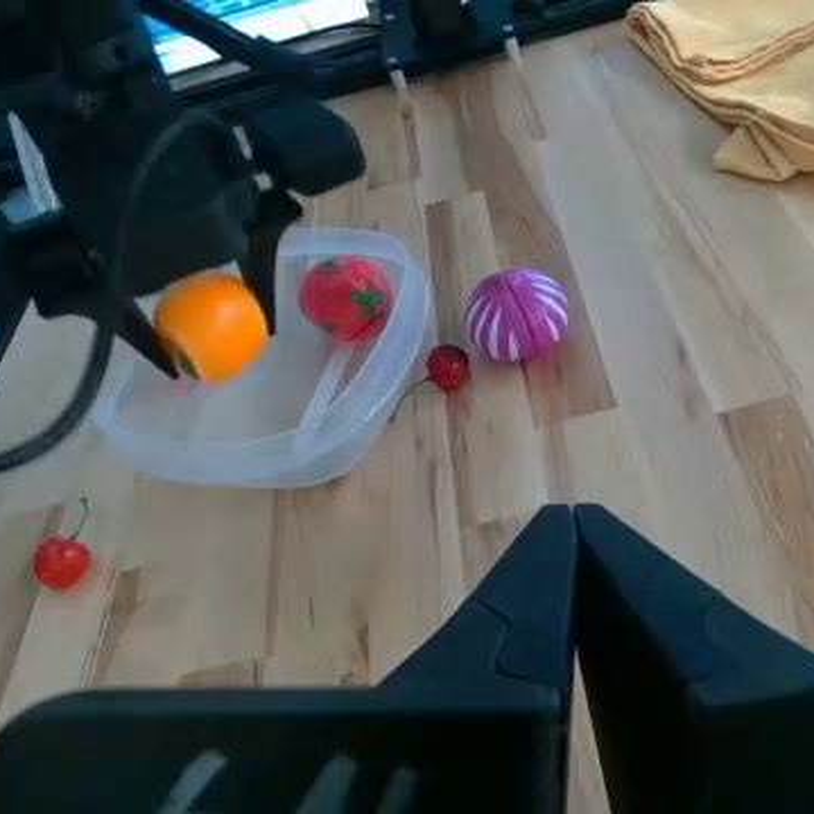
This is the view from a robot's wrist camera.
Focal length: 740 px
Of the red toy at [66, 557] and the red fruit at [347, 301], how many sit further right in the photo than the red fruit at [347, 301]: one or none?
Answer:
none
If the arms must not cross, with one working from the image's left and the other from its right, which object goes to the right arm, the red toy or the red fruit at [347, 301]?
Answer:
the red fruit
